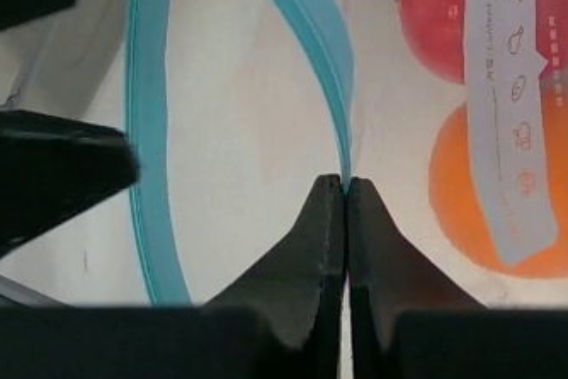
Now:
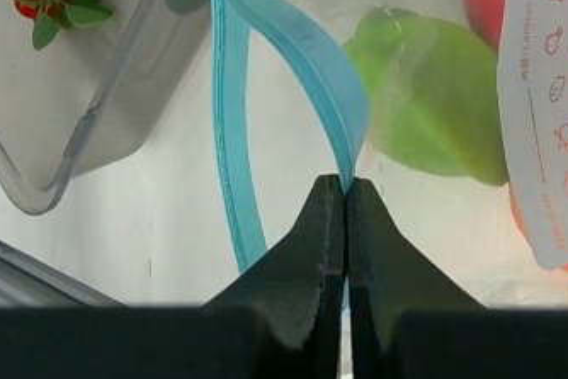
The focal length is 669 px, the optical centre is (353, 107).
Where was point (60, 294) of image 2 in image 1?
out of view
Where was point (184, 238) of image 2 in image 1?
[120, 230]
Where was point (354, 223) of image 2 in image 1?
on the gripper
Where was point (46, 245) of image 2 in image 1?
out of view
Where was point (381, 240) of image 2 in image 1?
on the gripper
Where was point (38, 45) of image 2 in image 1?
out of view
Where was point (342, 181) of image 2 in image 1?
on the gripper
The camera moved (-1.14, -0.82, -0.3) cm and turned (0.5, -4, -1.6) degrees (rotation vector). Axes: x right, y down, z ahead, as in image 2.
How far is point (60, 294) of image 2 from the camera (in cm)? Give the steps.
In image 1: out of view, so can't triangulate
Estimated depth ≈ 59.3 cm
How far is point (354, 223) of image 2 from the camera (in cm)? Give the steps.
In image 1: it moves with the camera, so can't triangulate
Estimated depth ≈ 11.4 cm
